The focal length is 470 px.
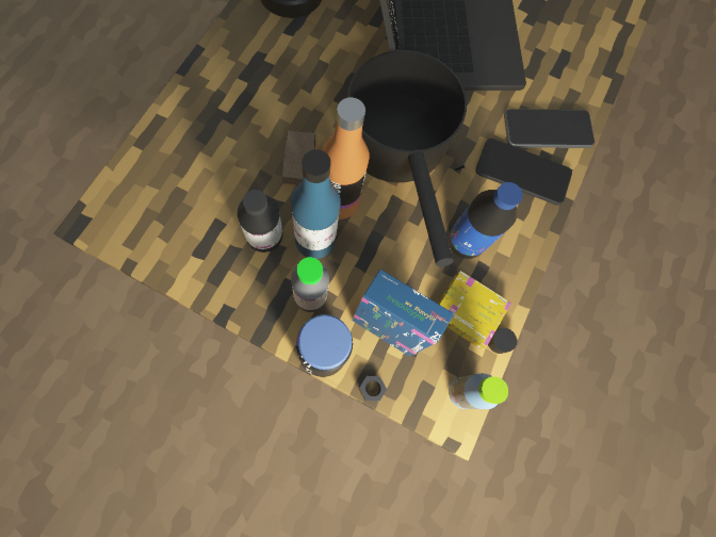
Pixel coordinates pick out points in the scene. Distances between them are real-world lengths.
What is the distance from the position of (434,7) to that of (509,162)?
1.032ft

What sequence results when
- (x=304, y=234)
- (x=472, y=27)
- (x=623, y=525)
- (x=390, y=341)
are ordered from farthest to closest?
(x=623, y=525) → (x=472, y=27) → (x=390, y=341) → (x=304, y=234)

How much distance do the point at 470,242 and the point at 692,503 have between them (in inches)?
47.20

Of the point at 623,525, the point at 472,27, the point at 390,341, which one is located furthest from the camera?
the point at 623,525

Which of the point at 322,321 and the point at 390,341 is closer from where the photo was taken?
the point at 322,321

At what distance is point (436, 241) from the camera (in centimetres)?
58.6

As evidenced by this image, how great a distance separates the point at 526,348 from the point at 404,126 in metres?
0.890

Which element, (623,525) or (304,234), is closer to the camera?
(304,234)

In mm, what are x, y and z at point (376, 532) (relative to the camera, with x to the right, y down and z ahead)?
(46, 685, 1220)

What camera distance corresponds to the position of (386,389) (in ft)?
2.062

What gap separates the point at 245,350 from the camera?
1319 mm

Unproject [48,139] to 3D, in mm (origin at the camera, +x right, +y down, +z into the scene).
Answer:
(-1000, -418, 1446)

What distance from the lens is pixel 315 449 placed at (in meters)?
1.263

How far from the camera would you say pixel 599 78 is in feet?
2.718

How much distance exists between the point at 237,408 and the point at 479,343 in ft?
2.770

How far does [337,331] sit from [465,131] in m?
0.425

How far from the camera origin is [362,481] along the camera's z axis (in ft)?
4.107

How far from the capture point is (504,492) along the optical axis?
1.280m

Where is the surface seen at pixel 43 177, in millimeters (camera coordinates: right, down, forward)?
(-991, -286, 1407)

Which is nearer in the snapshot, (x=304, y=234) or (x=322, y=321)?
(x=322, y=321)

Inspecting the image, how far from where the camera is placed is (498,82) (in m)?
0.793

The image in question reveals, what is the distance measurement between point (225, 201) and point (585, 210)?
1.257 m

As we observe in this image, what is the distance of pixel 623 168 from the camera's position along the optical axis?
1605 millimetres
